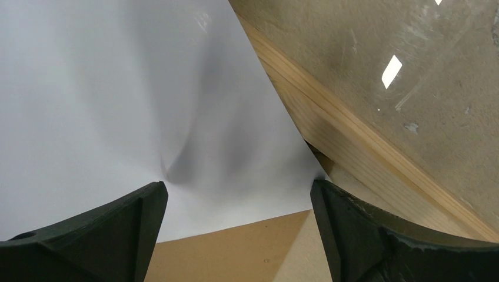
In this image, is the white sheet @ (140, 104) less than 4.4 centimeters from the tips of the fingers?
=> No
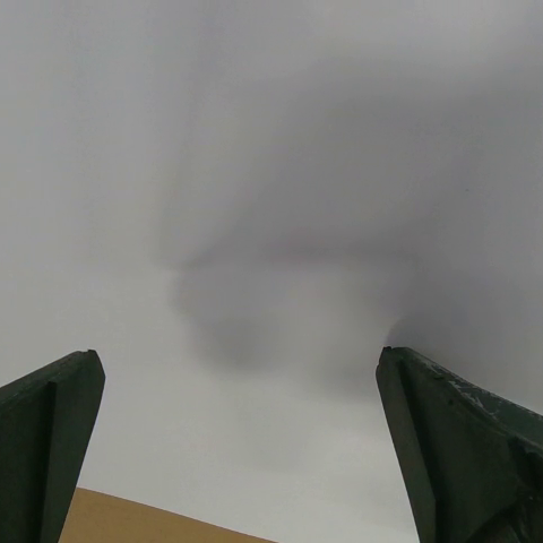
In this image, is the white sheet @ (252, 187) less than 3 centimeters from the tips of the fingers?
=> No
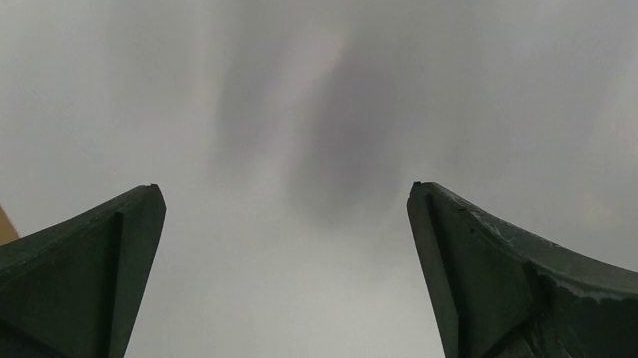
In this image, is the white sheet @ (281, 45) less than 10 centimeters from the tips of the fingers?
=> Yes
